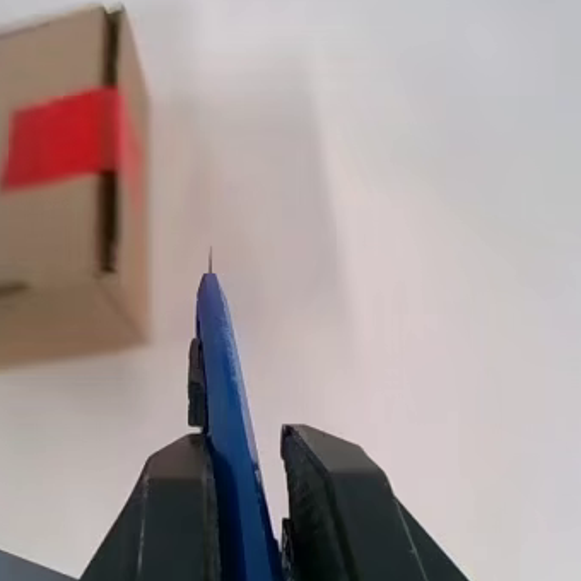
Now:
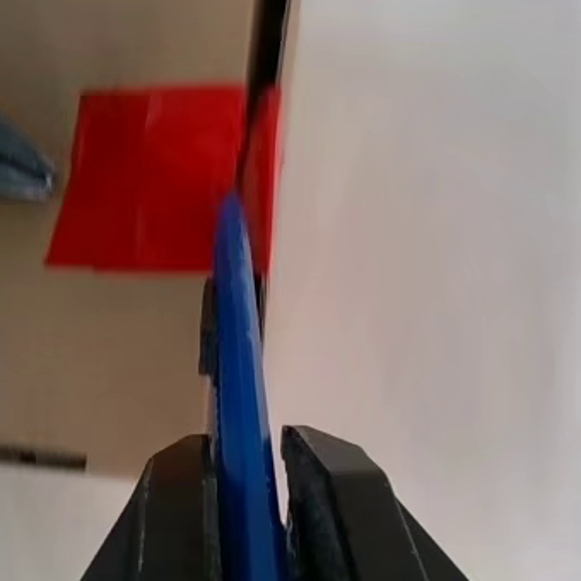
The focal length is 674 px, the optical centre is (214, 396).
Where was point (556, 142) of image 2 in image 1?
[319, 148]
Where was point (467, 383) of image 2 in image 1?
[284, 288]
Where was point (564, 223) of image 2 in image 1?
[330, 187]
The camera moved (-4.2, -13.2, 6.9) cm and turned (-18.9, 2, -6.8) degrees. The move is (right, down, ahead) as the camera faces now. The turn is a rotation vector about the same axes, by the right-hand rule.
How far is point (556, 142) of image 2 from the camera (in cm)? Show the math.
In image 1: (319, 148)
Lens distortion: too large to triangulate
Depth by eye: about 19.4 cm
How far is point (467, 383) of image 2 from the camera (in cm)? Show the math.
In image 1: (284, 288)
Lens distortion: small
Without the rotation = (284, 288) rotated by (18.9, -2, 6.8) degrees = (295, 48)
Shift in y = 48 - 383 = -335 px
Pixels from centre = 48 - 396 = -348 px
Depth = (focal length * move down - pixels from centre * move ahead) / shift = (674 * (-13.2) - (-348) * 6.9) / (-335) = (-8896.8 - (-2401.2)) / (-335) = -6495.6 / (-335) = 19.4 cm
